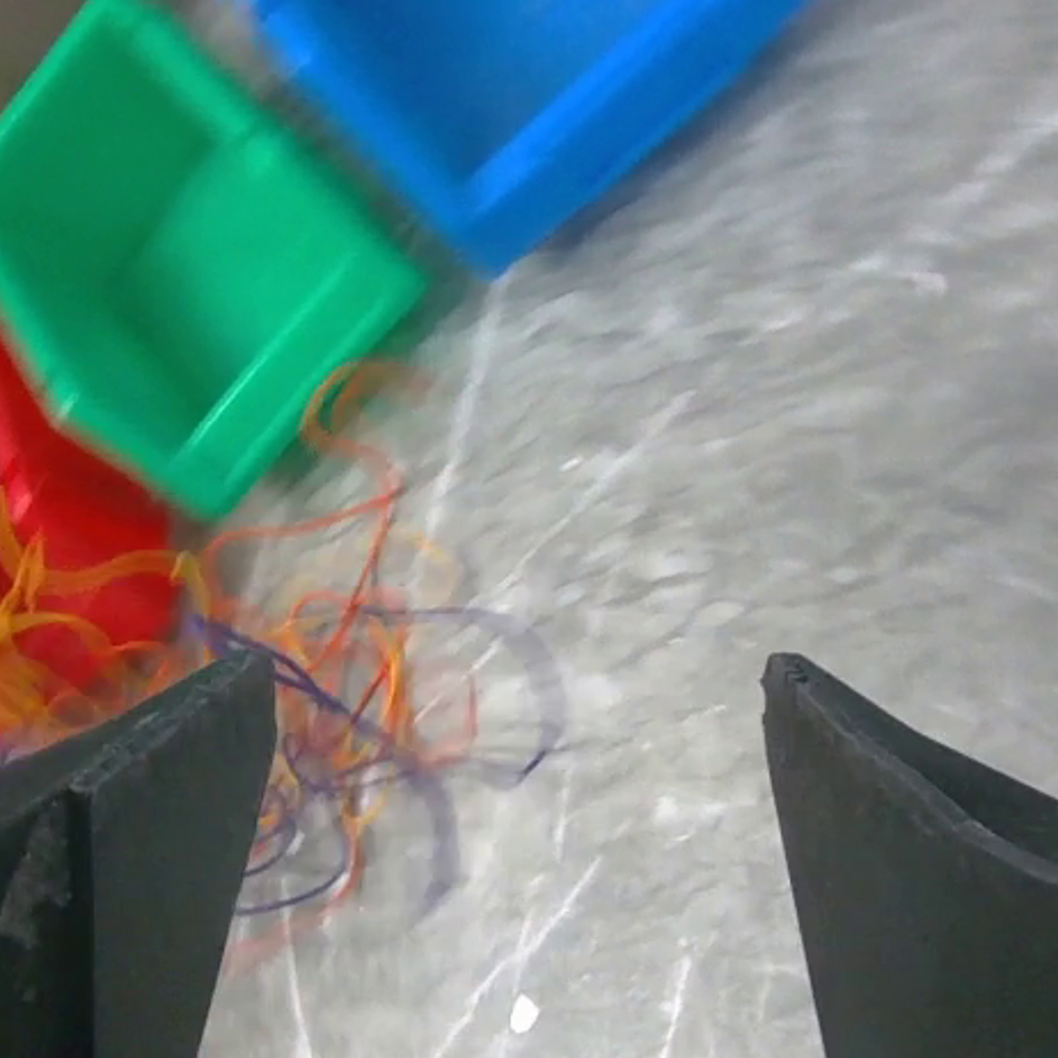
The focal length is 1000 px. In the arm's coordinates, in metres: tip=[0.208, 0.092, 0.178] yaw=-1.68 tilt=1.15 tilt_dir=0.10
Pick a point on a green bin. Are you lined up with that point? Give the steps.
Green bin: pixel (193, 275)
Where the gripper would land if lowered vertically: (778, 725)
Error right in the picture ≈ -0.249 m
Error up in the picture ≈ 0.203 m
Picture right, in the arm's axes = (cos(yaw), sin(yaw)) = (cos(-1.68), sin(-1.68)) = (-0.109, -0.994)
Picture up, in the arm's axes = (-sin(yaw), cos(yaw)) = (0.994, -0.109)
Move = error right * picture right + error up * picture up = -0.249 * (-0.109, -0.994) + 0.203 * (0.994, -0.109) = (0.229, 0.225) m
Goal = tip + move = (0.208, 0.092) + (0.229, 0.225) = (0.437, 0.317) m
Distance to move = sqrt(0.229^2 + 0.225^2) = 0.321 m
Lined up (within 0.02 m)? 0.321 >= 0.02, so no
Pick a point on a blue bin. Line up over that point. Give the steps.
Blue bin: pixel (502, 101)
Where the gripper would land if lowered vertically: (778, 725)
Error right in the picture ≈ -0.093 m
Error up in the picture ≈ 0.242 m
Picture right, in the arm's axes = (cos(yaw), sin(yaw)) = (cos(-1.68), sin(-1.68)) = (-0.109, -0.994)
Picture up, in the arm's axes = (-sin(yaw), cos(yaw)) = (0.994, -0.109)
Move = error right * picture right + error up * picture up = -0.093 * (-0.109, -0.994) + 0.242 * (0.994, -0.109) = (0.251, 0.066) m
Goal = tip + move = (0.208, 0.092) + (0.251, 0.066) = (0.459, 0.158) m
Distance to move = sqrt(0.251^2 + 0.066^2) = 0.260 m
Lined up before the move (within 0.02 m)? 0.260 >= 0.02, so no
